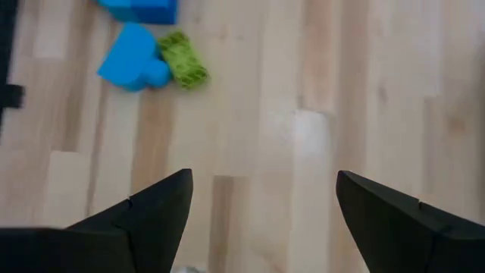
Q: Determine the lateral and vertical displacement of the end effector required to align it with the green block in the gripper frame. Answer in metres. Positive means right and up.
A: -0.07, 0.03
Q: What is the depth gap between the gripper fingertips and the green block, along the approach direction only (metres)?
A: 0.17
